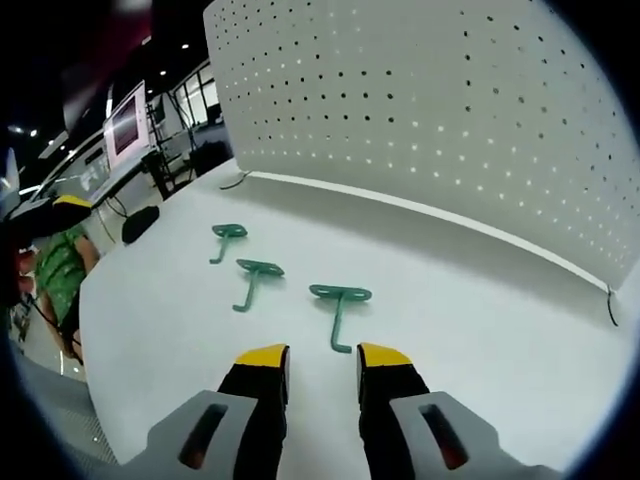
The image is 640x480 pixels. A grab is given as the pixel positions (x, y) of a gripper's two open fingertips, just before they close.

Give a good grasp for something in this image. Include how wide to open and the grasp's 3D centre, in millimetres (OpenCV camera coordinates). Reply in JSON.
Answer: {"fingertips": [[240, 244], [249, 225]], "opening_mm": 32, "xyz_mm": [-87, -14, 223]}

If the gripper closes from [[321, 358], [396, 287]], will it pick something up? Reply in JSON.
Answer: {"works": false, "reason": "slips"}

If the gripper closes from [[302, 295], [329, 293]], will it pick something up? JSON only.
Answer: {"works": false, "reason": "finger_hits_object"}

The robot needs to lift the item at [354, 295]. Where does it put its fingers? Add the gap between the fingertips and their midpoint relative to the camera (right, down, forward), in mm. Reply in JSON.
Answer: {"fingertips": [[298, 330], [378, 273]], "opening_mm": 76, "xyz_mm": [14, 39, 151]}

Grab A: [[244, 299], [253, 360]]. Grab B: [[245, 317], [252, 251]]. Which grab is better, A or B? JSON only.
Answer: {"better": "B", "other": "slips"}

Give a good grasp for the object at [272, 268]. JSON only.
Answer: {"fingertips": [[253, 251], [267, 309]]}

